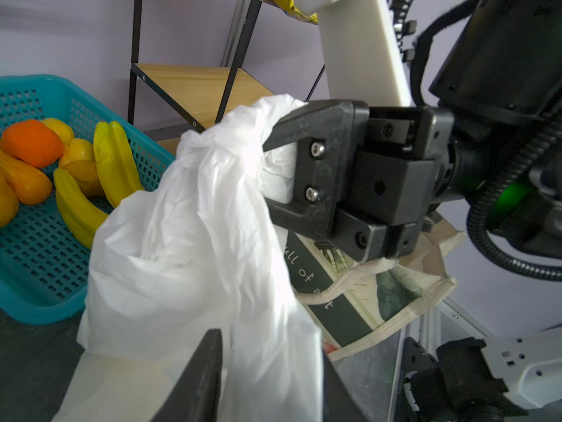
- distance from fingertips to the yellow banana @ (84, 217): 0.314 meters
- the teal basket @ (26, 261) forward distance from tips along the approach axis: 0.189 meters
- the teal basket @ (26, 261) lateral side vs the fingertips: left
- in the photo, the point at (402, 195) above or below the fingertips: above
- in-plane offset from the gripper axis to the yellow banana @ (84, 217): 0.220 meters left, then 0.063 meters down
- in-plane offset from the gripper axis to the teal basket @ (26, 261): 0.294 meters left, then 0.109 meters down
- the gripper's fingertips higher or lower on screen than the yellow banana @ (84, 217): lower
